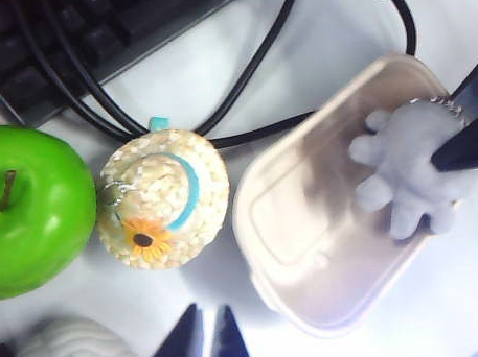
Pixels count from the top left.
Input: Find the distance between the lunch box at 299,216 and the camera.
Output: About 31.4 cm.
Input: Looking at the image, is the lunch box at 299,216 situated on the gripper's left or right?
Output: Right.
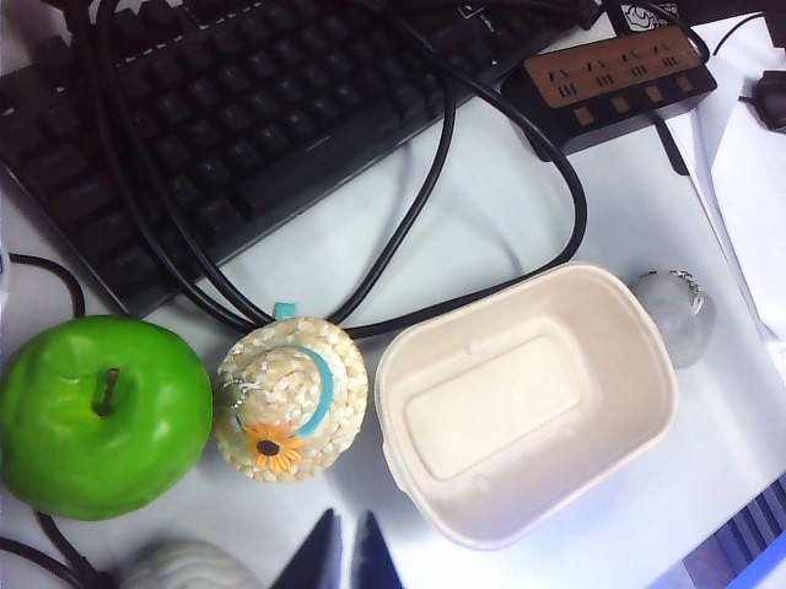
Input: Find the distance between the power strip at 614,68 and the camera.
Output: About 44.3 cm.
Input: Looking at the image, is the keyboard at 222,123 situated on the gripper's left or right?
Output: Left.
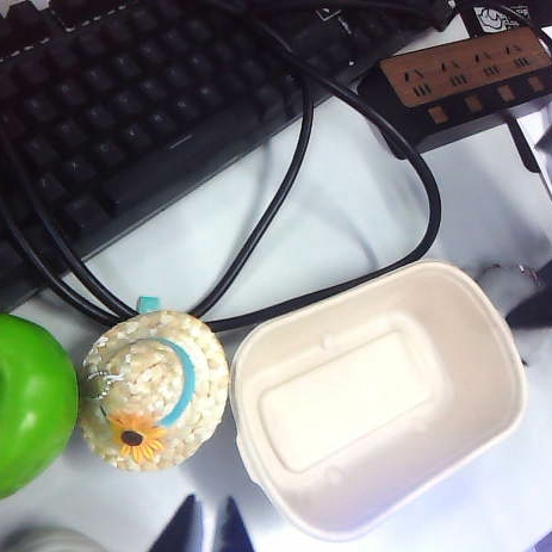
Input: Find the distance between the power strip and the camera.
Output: About 44.3 cm.
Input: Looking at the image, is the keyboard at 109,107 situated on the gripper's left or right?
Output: Left.
